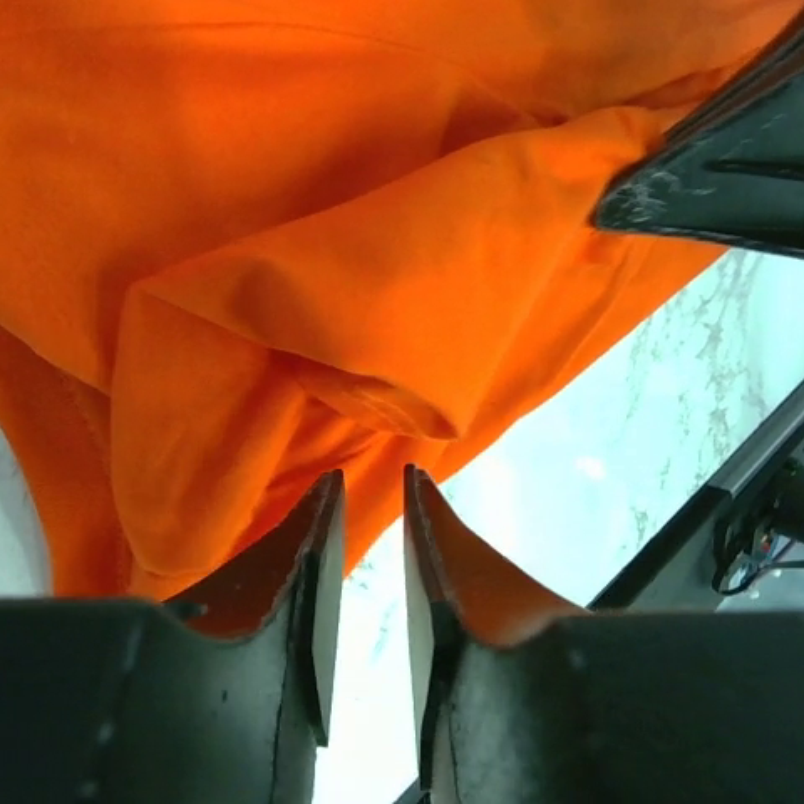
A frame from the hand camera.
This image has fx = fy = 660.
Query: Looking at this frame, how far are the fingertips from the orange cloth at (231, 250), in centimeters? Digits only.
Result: 6.0
